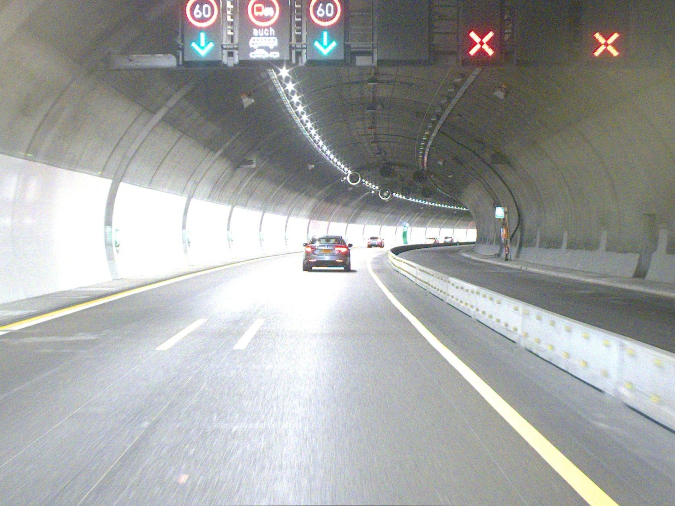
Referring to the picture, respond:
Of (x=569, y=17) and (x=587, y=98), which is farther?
(x=587, y=98)

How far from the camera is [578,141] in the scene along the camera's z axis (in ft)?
180

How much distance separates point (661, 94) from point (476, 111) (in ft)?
95.3

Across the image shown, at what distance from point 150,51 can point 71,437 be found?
79.4ft

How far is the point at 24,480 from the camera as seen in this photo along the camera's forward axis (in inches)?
349

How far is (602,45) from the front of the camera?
102 ft

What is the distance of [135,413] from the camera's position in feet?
39.1

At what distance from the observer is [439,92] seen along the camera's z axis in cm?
6610

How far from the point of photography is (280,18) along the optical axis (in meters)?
31.2

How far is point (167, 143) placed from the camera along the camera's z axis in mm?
47409

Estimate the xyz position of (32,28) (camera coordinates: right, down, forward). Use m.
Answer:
(-5.24, -3.83, 24.77)

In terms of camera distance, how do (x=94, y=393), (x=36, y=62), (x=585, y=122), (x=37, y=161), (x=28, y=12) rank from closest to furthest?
(x=94, y=393) → (x=28, y=12) → (x=36, y=62) → (x=37, y=161) → (x=585, y=122)

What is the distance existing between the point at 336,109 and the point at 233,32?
42978 millimetres

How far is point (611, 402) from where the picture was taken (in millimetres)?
12903

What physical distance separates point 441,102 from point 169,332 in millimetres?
50806

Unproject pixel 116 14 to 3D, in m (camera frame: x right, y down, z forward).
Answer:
(-4.38, -4.71, 28.67)

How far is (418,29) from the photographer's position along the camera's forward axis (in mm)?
31214

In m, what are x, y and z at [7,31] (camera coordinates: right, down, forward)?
(-5.41, -3.61, 23.66)

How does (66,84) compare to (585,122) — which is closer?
(66,84)

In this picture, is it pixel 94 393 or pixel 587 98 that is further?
pixel 587 98

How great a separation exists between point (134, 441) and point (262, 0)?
21876mm

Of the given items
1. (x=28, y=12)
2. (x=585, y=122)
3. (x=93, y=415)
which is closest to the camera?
(x=93, y=415)

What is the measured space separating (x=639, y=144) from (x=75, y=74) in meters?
21.8
